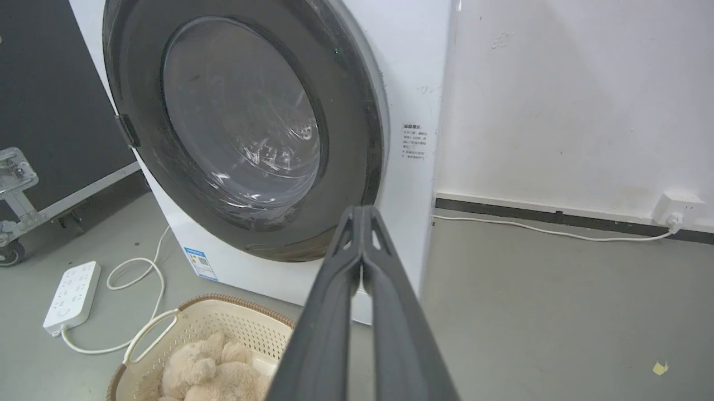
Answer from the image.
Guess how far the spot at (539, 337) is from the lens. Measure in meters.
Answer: about 0.60 m
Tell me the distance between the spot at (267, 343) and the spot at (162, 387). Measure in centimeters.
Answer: about 19 cm
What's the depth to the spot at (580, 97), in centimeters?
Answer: about 70 cm
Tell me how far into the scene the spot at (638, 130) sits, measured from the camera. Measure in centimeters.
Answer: about 69 cm
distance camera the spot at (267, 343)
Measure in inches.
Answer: about 22 in
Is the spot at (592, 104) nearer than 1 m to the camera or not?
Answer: yes
